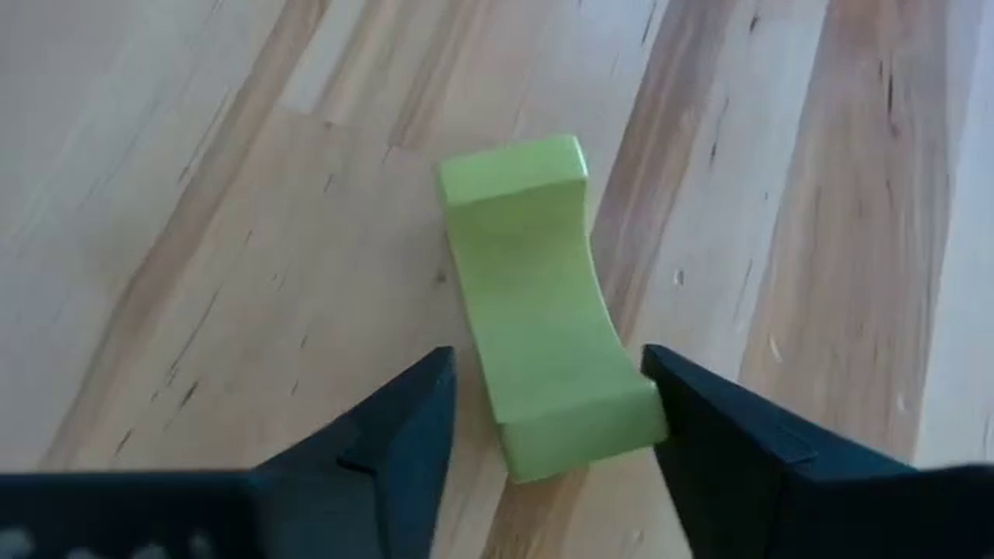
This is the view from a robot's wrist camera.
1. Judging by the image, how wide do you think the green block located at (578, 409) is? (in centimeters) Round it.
Looks like 3 cm.
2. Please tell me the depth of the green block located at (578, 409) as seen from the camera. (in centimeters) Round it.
It's 9 cm away.
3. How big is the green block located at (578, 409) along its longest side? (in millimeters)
I make the green block located at (578, 409) about 60 mm.
